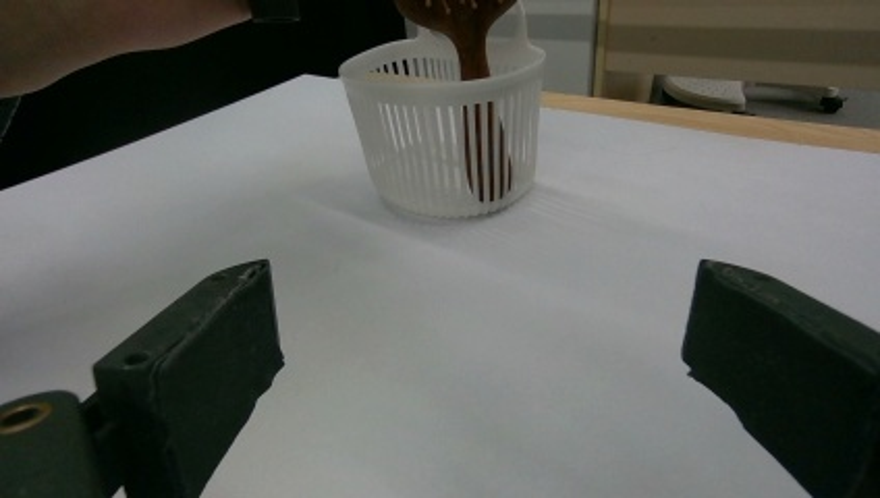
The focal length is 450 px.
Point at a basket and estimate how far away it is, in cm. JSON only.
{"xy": [447, 129], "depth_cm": 26.3}
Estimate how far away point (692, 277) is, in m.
0.241
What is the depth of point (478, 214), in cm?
30.7
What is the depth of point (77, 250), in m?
0.340
